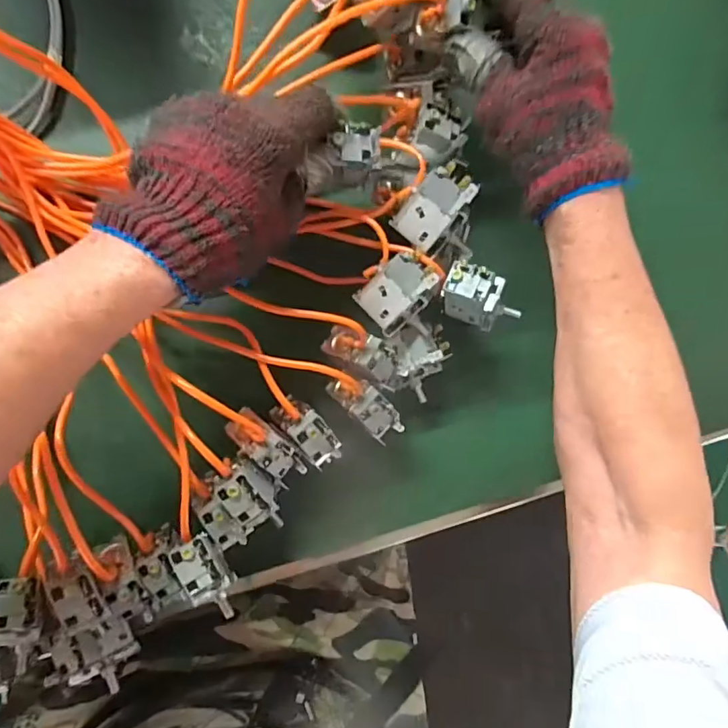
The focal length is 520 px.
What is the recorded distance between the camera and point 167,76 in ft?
1.369

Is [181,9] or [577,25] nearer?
[577,25]

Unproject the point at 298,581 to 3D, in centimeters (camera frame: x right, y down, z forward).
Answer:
(-5.6, 19.0, 43.6)

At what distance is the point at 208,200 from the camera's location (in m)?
0.278

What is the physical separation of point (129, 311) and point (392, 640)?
37.3 cm

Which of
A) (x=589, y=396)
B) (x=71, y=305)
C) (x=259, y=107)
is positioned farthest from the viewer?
(x=589, y=396)

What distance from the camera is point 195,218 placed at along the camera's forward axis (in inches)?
10.91

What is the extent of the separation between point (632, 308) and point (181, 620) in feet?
1.360

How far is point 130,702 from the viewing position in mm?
403

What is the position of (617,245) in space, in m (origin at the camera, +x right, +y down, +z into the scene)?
(0.153, -0.070, 0.316)

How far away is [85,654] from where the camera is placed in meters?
0.314

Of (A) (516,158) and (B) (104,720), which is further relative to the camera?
(B) (104,720)

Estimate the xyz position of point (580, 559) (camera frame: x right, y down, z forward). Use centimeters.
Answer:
(13.4, 12.1, 30.6)

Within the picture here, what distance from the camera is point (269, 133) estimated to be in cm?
27.9

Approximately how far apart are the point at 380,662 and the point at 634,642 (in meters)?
0.269

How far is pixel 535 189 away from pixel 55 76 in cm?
29.9

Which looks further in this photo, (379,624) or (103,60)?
(379,624)

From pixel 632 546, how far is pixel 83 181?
42.7cm

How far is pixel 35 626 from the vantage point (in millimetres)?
302

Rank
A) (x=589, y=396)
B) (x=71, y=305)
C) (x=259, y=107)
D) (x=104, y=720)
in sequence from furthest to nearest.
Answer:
(x=104, y=720)
(x=589, y=396)
(x=259, y=107)
(x=71, y=305)

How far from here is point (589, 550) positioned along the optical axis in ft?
0.986

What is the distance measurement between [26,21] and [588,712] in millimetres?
578

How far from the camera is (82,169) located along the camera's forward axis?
373mm
